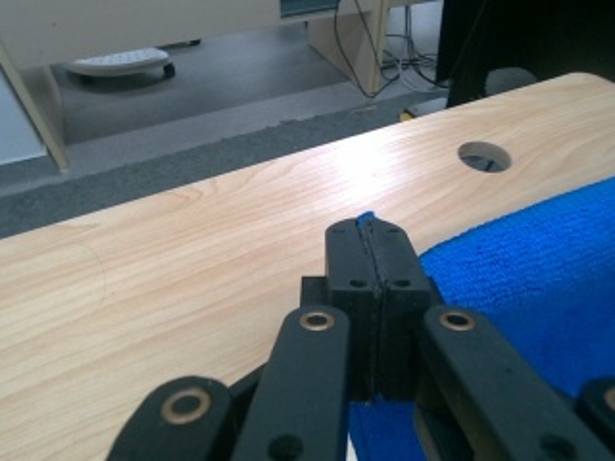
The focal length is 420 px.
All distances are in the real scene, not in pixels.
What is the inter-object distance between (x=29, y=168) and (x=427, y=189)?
1.32 metres

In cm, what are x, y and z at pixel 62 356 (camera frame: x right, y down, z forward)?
(-14.5, 7.5, 24.9)

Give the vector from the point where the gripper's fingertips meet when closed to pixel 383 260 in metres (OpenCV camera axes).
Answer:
(0.003, 0.000, -0.023)

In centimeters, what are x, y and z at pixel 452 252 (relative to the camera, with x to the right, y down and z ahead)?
(5.1, 0.8, 14.6)

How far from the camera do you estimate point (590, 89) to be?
47.8 centimetres

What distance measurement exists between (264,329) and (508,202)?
22.6 cm

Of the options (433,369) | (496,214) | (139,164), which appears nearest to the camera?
(433,369)

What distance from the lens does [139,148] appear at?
1398mm

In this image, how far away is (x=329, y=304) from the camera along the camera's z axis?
0.08m

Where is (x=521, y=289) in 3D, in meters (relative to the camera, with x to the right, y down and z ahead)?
(0.072, 0.020, 0.138)

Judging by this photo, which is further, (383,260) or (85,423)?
(85,423)

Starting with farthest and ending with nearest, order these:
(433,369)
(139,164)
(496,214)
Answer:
(139,164), (496,214), (433,369)

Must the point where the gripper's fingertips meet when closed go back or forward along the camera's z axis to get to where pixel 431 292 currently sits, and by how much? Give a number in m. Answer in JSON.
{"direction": "back", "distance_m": 0.028}

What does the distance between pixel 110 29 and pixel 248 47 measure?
88.9 centimetres

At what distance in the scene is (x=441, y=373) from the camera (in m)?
0.06

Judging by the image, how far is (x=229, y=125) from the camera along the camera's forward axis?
1.48 meters

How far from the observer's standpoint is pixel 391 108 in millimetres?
1571

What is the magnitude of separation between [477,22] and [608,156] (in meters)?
1.15

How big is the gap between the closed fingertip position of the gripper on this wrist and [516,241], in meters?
0.07

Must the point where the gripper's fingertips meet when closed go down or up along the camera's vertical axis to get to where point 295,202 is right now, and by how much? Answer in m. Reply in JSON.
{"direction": "up", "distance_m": 0.029}

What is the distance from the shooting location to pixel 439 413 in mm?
70

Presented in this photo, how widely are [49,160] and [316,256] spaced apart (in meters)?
1.29

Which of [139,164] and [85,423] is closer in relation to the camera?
[85,423]

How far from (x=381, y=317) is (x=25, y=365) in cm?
25.0

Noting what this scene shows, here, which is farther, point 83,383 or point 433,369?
point 83,383

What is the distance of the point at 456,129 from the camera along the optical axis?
41.8 cm

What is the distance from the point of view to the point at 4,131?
118.3 centimetres
